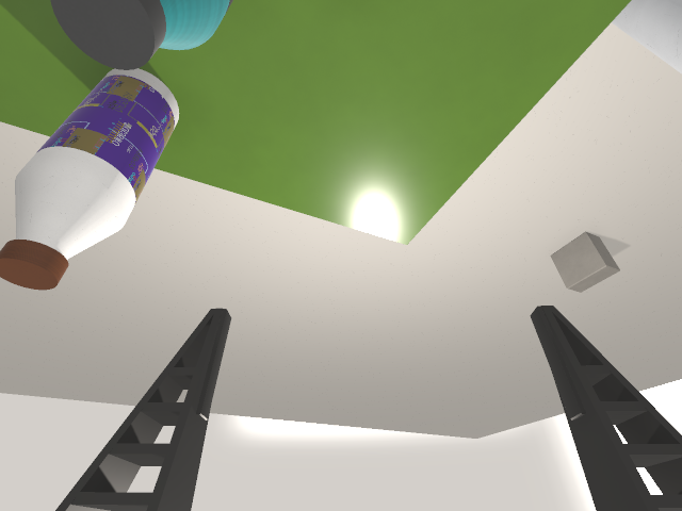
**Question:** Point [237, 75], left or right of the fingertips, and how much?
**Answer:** Left 4.0 inches.

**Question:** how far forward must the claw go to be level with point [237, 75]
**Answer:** 9.4 inches.

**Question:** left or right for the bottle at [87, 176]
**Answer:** Left.

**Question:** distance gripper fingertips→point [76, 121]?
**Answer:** 9.7 inches.

